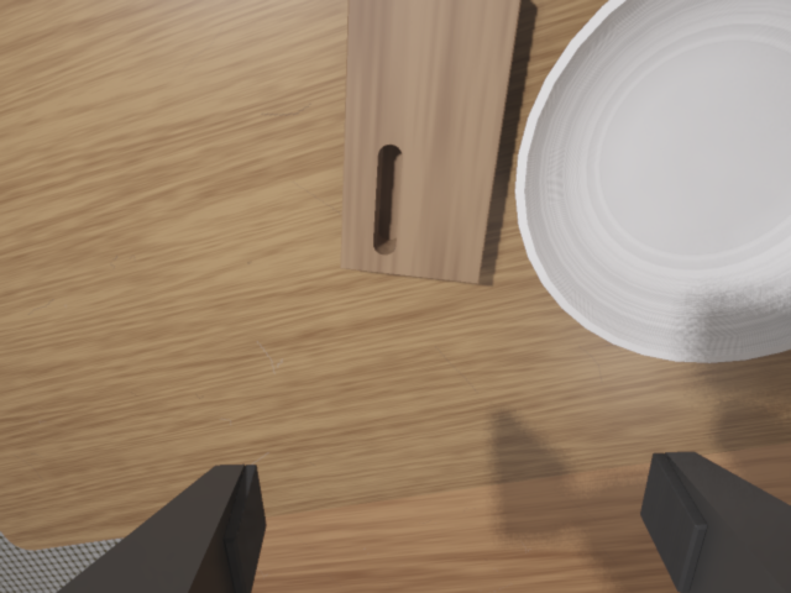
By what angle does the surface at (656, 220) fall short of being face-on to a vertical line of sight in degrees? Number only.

0

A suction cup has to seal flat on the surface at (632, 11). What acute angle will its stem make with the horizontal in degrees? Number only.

37

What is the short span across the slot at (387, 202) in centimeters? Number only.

1

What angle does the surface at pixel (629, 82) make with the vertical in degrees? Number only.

64

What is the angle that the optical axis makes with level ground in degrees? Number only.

61

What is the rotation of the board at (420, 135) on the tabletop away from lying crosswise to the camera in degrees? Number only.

86

